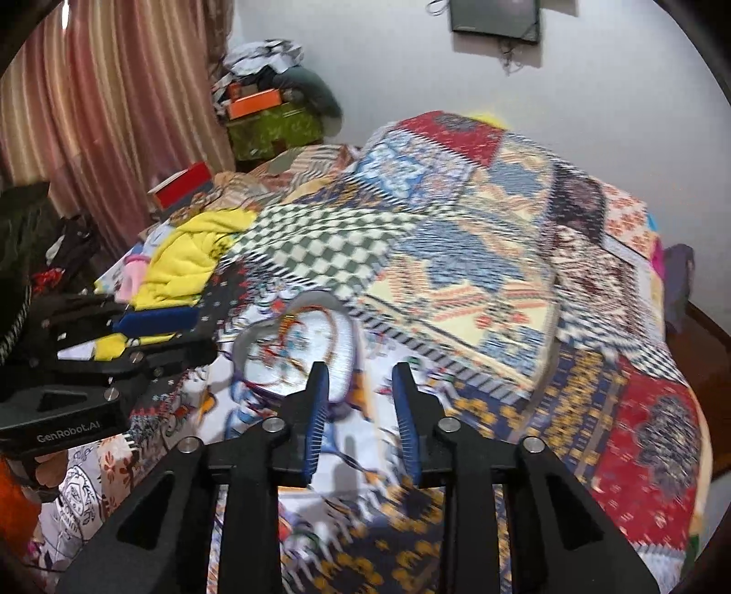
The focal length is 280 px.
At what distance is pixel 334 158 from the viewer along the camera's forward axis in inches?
36.91

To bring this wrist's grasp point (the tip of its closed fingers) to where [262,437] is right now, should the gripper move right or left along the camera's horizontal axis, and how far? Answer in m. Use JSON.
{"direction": "left", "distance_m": 0.029}

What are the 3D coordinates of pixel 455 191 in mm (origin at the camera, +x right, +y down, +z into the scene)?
(196, -218, 502)

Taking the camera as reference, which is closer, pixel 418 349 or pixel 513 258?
pixel 418 349

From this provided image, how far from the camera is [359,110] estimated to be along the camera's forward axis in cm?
137.3

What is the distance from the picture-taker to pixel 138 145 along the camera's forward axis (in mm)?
1095

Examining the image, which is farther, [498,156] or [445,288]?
[498,156]

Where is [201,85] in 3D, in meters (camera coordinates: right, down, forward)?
(-0.963, -1.352, 1.164)

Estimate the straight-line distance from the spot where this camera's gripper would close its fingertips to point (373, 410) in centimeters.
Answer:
8.4

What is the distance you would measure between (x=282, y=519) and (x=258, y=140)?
1.673 meters

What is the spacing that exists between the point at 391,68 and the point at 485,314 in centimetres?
148.6

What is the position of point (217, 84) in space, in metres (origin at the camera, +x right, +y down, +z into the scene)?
(-0.923, -1.449, 1.289)

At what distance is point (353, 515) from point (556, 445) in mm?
159

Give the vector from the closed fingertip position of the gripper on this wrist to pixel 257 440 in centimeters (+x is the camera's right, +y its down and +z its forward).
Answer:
(-3.0, 0.4, -5.7)

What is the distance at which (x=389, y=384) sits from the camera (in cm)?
21.3

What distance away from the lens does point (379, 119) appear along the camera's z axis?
1.354 metres

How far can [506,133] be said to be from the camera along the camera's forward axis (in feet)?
1.792

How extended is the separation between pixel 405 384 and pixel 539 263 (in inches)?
12.46

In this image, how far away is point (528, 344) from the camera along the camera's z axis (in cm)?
19.8

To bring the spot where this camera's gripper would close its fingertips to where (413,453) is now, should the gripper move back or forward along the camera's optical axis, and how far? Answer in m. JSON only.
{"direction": "back", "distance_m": 0.054}

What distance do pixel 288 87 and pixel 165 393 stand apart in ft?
5.200

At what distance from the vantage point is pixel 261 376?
0.656ft

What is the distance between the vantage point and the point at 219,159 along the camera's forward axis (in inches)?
58.81

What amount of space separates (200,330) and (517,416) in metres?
0.317

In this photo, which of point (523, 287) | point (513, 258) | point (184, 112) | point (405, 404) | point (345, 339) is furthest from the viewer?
point (184, 112)

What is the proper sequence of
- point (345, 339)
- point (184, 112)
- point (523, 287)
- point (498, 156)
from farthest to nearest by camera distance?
point (184, 112), point (498, 156), point (523, 287), point (345, 339)

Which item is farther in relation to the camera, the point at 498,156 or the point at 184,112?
the point at 184,112
